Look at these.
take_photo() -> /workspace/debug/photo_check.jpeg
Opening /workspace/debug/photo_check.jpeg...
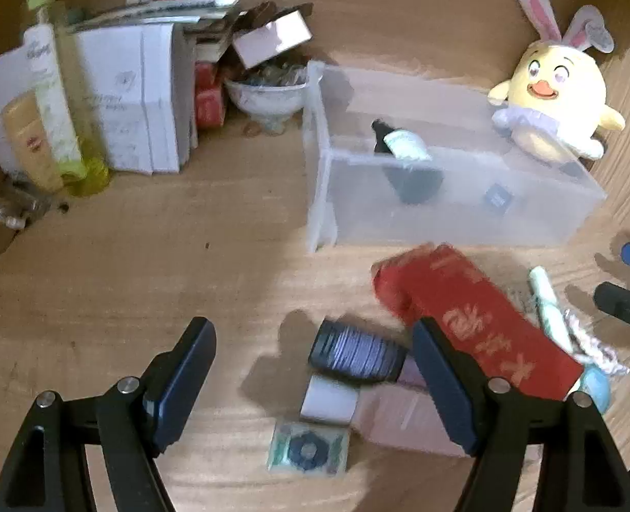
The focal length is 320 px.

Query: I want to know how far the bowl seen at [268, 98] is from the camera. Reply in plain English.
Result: The distance between the lens and the bowl seen at [268, 98] is 0.270 m.
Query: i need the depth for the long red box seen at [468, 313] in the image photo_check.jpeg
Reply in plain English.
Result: In camera coordinates, the long red box seen at [468, 313] in the image photo_check.jpeg has a depth of 0.150 m.
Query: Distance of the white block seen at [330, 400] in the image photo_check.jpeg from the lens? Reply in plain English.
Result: The image puts the white block seen at [330, 400] in the image photo_check.jpeg at a depth of 0.132 m.
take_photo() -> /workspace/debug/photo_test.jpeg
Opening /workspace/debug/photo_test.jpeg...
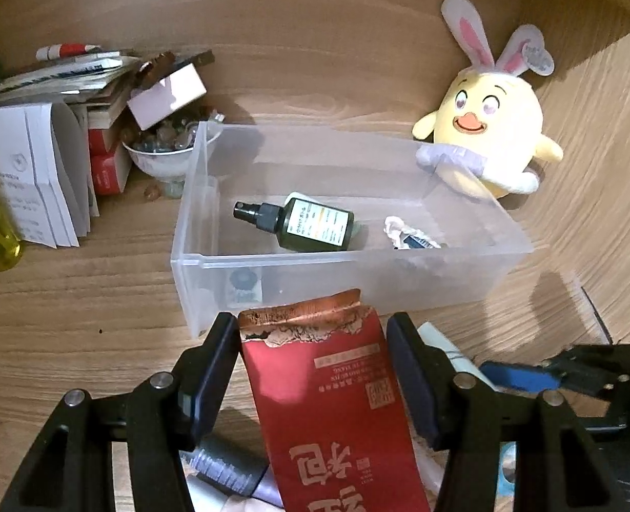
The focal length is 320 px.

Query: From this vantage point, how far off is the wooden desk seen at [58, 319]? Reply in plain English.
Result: From the viewpoint of this photo, the wooden desk seen at [58, 319] is 0.173 m away.
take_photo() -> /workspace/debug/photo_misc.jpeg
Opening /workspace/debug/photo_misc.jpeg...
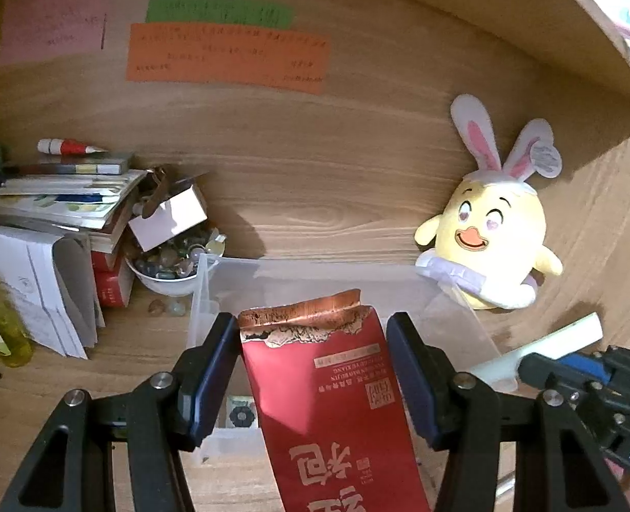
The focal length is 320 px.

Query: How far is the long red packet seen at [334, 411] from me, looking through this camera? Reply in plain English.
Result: As far as I can tell, the long red packet seen at [334, 411] is 0.101 m from the camera.
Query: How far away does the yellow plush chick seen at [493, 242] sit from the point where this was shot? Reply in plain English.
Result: The range from the camera to the yellow plush chick seen at [493, 242] is 0.326 m.
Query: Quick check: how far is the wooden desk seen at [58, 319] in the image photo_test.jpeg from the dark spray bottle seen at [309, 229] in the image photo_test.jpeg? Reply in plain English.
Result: Straight-line distance, the wooden desk seen at [58, 319] in the image photo_test.jpeg to the dark spray bottle seen at [309, 229] in the image photo_test.jpeg: 0.207 m.
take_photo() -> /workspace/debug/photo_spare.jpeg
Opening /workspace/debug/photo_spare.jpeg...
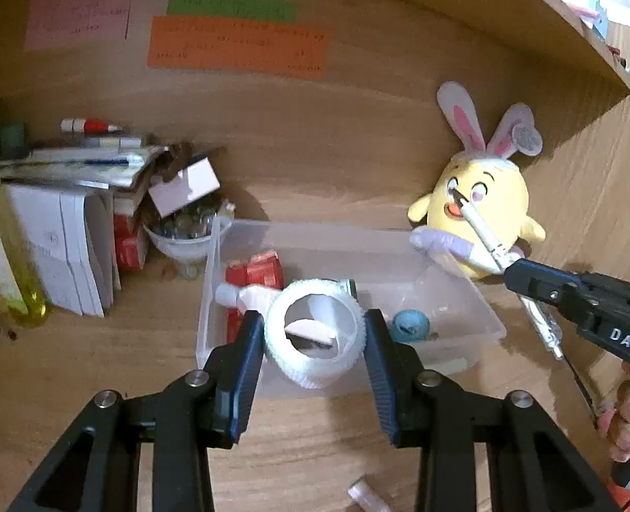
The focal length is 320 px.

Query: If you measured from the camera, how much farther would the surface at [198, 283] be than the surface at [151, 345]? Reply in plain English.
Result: Behind the surface at [151, 345], at a greater camera distance, sits the surface at [198, 283], by 0.078 m.
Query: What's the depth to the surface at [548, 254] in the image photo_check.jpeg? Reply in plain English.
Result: The camera's distance to the surface at [548, 254] in the image photo_check.jpeg comes out to 0.234 m.
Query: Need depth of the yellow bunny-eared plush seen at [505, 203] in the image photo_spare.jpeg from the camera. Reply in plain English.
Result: The distance from the camera to the yellow bunny-eared plush seen at [505, 203] in the image photo_spare.jpeg is 0.346 m.
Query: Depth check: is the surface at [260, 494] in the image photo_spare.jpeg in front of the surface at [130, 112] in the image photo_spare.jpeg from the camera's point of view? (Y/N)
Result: Y
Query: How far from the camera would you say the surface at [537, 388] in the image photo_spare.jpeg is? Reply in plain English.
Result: The surface at [537, 388] in the image photo_spare.jpeg appears at a camera distance of 0.278 m.
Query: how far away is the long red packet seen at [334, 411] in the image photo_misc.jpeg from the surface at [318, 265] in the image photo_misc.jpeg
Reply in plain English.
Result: The real-world distance between the surface at [318, 265] in the image photo_misc.jpeg and the long red packet seen at [334, 411] in the image photo_misc.jpeg is approximately 0.196 m.
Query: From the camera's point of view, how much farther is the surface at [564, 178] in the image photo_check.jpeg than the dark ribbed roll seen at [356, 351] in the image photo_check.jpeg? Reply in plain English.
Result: The depth of the surface at [564, 178] in the image photo_check.jpeg minus the depth of the dark ribbed roll seen at [356, 351] in the image photo_check.jpeg comes out to 0.092 m.
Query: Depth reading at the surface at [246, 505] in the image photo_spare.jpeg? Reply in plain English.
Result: From the lens, the surface at [246, 505] in the image photo_spare.jpeg is about 0.163 m away.
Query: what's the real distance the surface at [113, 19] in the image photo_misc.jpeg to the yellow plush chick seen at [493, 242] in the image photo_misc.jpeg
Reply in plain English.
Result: From the surface at [113, 19] in the image photo_misc.jpeg to the yellow plush chick seen at [493, 242] in the image photo_misc.jpeg it is 0.475 m.
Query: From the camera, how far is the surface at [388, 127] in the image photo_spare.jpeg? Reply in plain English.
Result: As far as I can tell, the surface at [388, 127] in the image photo_spare.jpeg is 0.397 m from the camera.
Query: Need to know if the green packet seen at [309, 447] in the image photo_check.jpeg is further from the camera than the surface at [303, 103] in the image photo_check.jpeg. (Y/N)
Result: N
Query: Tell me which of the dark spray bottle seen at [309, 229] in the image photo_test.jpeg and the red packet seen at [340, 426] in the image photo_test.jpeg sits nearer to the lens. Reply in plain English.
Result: Depth-wise, of the dark spray bottle seen at [309, 229] in the image photo_test.jpeg and the red packet seen at [340, 426] in the image photo_test.jpeg, the nearer is the red packet.
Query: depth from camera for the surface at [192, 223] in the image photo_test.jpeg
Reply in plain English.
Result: Looking through the camera, the surface at [192, 223] in the image photo_test.jpeg is about 0.175 m away.
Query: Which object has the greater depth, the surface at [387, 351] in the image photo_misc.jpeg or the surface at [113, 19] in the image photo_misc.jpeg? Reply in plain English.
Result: Between the surface at [113, 19] in the image photo_misc.jpeg and the surface at [387, 351] in the image photo_misc.jpeg, the one that lies farther from the camera is the surface at [113, 19] in the image photo_misc.jpeg.
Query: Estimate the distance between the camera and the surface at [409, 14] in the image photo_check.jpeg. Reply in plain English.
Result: The distance between the lens and the surface at [409, 14] in the image photo_check.jpeg is 0.295 m.
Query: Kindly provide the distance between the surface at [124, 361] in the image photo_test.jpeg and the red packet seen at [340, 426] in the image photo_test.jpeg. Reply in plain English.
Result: The real-world distance between the surface at [124, 361] in the image photo_test.jpeg and the red packet seen at [340, 426] in the image photo_test.jpeg is approximately 0.151 m.
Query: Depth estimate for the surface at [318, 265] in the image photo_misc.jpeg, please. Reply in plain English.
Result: The surface at [318, 265] in the image photo_misc.jpeg sits 0.291 m from the camera.
